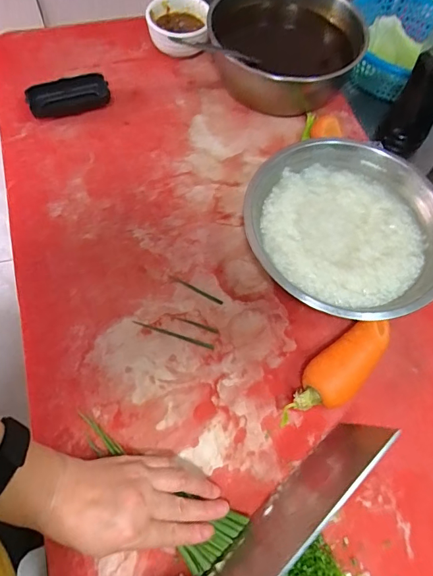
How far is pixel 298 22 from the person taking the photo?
631 millimetres

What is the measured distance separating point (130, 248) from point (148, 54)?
0.340 metres

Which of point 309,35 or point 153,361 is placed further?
point 309,35

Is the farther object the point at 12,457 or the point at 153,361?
the point at 153,361

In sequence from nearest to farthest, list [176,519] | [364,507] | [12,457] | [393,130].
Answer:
[12,457]
[176,519]
[364,507]
[393,130]

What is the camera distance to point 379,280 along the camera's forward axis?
0.443m

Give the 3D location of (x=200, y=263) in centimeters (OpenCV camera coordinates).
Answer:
(-2.0, -3.0, 50.0)

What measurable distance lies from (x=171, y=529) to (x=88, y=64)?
61.6cm

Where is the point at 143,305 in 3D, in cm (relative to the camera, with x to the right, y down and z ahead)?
(-8.3, 2.0, 47.3)

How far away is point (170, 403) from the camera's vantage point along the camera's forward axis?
433 millimetres

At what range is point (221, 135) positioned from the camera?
587mm

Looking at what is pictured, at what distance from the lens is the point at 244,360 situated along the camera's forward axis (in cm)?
45.5

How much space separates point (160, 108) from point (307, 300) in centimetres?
37.2

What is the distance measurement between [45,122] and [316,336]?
1.520 feet

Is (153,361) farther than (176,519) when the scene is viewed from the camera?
Yes

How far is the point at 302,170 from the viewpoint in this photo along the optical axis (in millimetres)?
504

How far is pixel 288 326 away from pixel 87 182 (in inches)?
12.38

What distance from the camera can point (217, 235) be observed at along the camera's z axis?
1.701 feet

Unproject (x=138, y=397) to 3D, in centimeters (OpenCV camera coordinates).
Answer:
(-8.0, 11.3, 43.2)

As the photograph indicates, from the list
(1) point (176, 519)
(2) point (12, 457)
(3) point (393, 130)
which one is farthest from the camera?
(3) point (393, 130)

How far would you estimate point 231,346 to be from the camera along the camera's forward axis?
461 mm

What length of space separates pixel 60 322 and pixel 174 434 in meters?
0.173

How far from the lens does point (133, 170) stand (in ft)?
1.800
